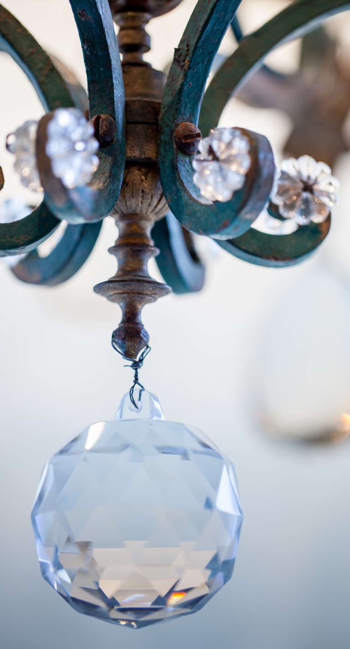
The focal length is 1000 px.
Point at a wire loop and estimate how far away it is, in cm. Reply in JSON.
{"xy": [135, 369], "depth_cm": 27.5}
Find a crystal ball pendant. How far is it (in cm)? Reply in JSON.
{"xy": [136, 518], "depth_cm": 22.6}
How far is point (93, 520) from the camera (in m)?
0.23
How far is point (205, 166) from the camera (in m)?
0.22
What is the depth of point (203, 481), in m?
0.23
